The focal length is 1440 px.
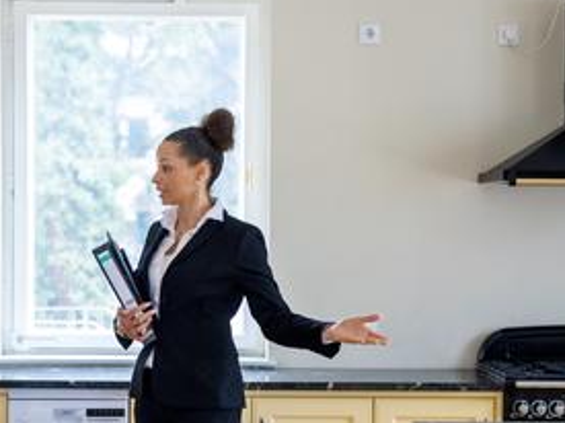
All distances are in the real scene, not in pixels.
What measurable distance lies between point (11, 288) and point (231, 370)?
195cm

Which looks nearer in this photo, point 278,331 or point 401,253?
point 278,331

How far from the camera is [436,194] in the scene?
5.50 m

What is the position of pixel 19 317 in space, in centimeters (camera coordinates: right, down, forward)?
(-102, 41, 554)

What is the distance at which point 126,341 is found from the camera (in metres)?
3.99

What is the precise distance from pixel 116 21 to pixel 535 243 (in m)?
1.82

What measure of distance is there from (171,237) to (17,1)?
1.94 meters

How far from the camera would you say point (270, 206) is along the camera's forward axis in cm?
548

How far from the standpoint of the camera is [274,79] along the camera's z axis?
548 centimetres

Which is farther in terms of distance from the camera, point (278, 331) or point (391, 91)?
point (391, 91)

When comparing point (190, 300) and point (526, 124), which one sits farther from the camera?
point (526, 124)

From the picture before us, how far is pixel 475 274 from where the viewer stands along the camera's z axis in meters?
5.51

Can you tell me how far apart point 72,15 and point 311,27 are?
0.92 m

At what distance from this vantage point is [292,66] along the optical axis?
216 inches

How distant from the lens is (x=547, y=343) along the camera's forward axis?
17.9 feet

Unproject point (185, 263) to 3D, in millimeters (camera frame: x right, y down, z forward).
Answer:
(-258, 140, 3838)

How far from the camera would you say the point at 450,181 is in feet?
18.1

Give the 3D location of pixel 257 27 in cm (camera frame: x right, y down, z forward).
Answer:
(-10, -70, 559)

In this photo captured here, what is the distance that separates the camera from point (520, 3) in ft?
18.1

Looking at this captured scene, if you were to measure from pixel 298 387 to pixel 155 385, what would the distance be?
119 centimetres

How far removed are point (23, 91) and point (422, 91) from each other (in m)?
1.52
